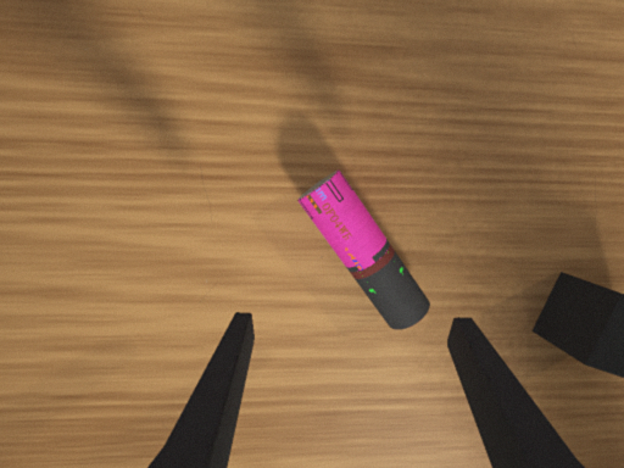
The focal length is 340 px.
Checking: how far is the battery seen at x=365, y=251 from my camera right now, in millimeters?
I'd estimate 134 mm.
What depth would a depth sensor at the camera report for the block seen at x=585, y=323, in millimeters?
The depth is 144 mm.
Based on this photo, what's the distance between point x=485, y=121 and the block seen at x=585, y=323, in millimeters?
roughly 97 mm
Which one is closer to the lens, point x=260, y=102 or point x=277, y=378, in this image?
Point x=260, y=102, it seems.
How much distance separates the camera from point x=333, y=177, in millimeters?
I'd say 129 mm.
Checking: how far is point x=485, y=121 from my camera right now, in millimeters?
That's 149 mm.
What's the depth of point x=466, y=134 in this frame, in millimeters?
Looks like 150 mm.
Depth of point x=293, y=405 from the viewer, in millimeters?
It's roughly 166 mm from the lens.
